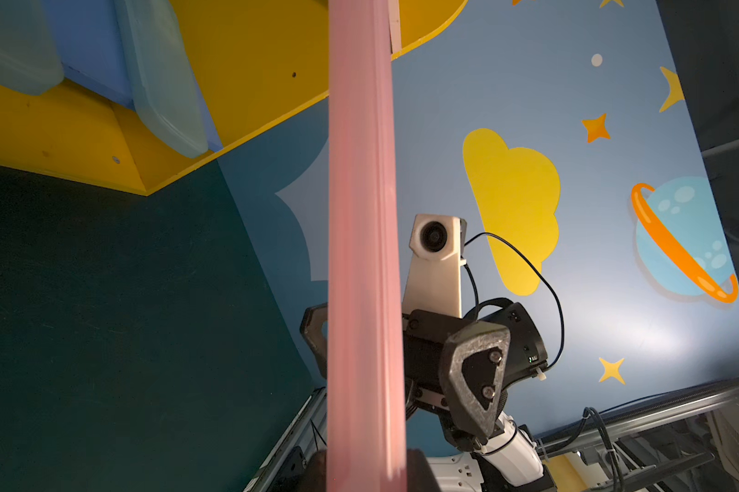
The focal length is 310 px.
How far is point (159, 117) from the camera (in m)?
0.290
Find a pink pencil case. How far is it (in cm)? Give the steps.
Position in the image: (362, 267)
Edges: (328, 257), (398, 256)
Size in pixels = √((398 − 328)² + (257 − 256)²) = 70 px
Real size ≈ 1.9 cm
Depth = focal length × real size / size in pixels = 310 × 1.9 / 70 = 8.4 cm
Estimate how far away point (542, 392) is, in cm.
73.5
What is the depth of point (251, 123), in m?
0.414
